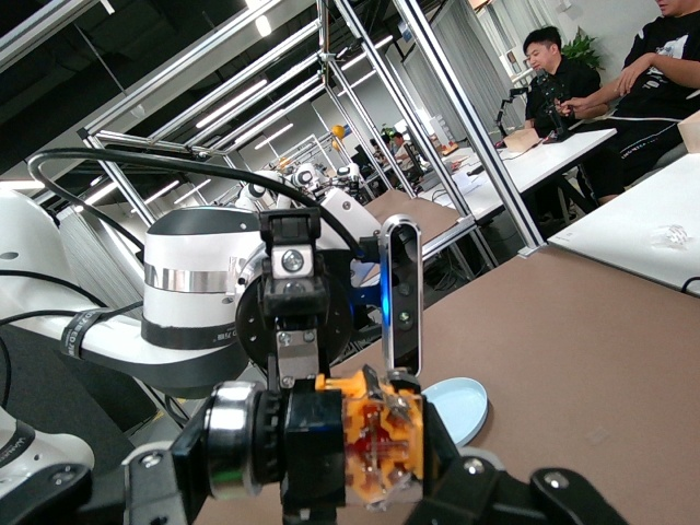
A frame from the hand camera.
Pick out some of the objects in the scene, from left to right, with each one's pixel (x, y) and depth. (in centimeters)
light blue plate: [462, 404], 78.9 cm
cardboard box: [520, 141], 241.6 cm

